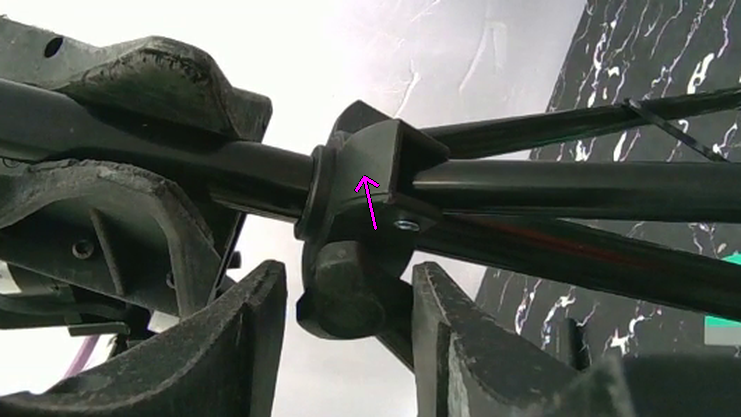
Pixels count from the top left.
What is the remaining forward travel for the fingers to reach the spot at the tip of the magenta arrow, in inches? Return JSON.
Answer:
{"result_in": 0.4}
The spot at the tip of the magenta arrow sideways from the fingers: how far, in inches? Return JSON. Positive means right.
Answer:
{"right_in": 0.2}
